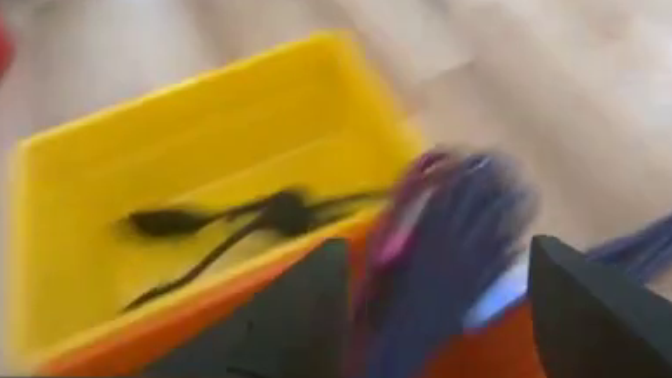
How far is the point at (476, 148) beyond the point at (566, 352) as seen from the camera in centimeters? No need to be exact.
21 centimetres

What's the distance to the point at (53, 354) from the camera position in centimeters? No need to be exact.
18 centimetres

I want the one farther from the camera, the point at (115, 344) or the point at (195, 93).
the point at (195, 93)

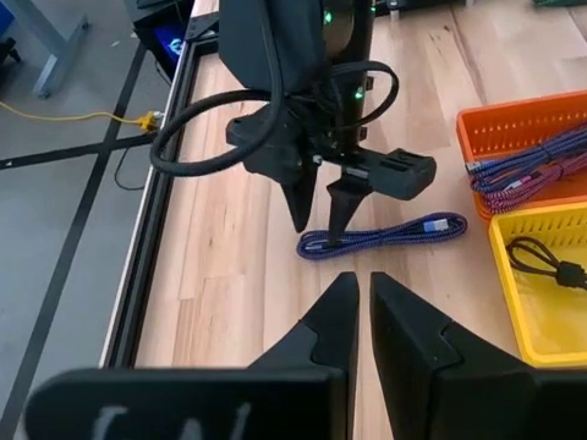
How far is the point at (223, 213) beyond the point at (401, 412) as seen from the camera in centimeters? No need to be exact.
39 centimetres

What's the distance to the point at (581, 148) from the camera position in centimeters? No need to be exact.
32 centimetres

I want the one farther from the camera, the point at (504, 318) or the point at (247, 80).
the point at (504, 318)

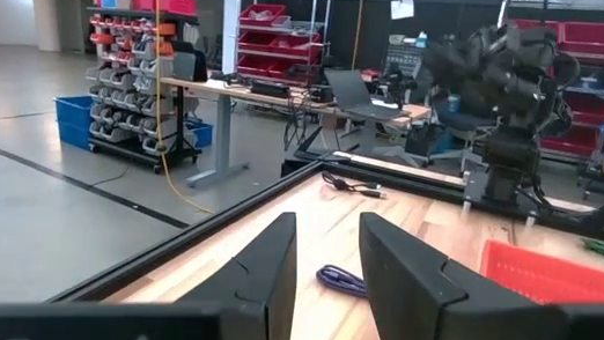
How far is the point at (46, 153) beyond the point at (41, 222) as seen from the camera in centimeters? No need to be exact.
104 centimetres

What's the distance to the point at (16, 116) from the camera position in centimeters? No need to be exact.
401 centimetres

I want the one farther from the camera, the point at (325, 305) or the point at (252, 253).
the point at (325, 305)

